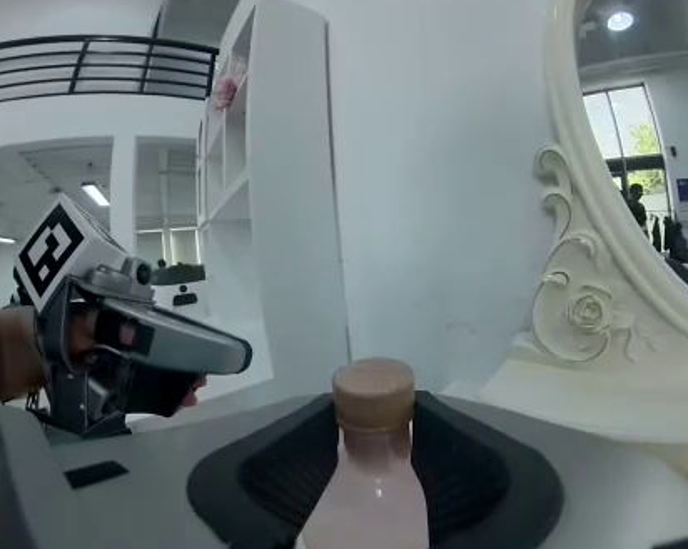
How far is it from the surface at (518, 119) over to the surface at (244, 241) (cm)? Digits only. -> 120.9
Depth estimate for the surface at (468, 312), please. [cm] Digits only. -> 44.4
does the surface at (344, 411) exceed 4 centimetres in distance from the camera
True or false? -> True
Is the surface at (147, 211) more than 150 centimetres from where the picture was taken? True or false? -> True
